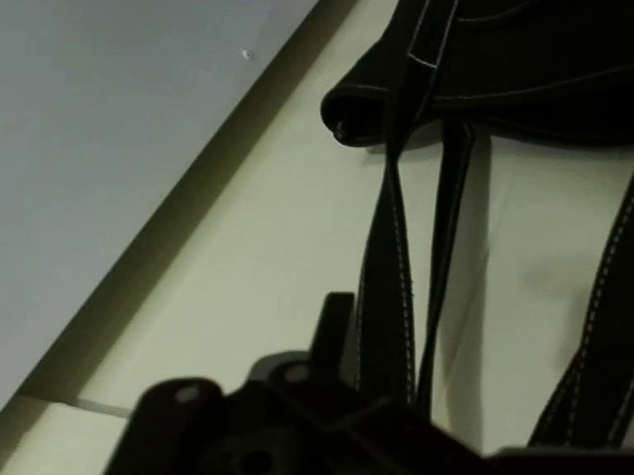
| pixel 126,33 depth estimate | 63.2 cm |
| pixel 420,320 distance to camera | 41.4 cm |
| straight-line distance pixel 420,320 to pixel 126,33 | 42.4 cm |
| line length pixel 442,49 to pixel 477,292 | 20.3 cm |
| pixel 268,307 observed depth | 52.7 cm |
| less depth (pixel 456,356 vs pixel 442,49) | pixel 456,356 |
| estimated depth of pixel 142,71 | 64.4 cm |
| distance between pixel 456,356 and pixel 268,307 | 19.5 cm |
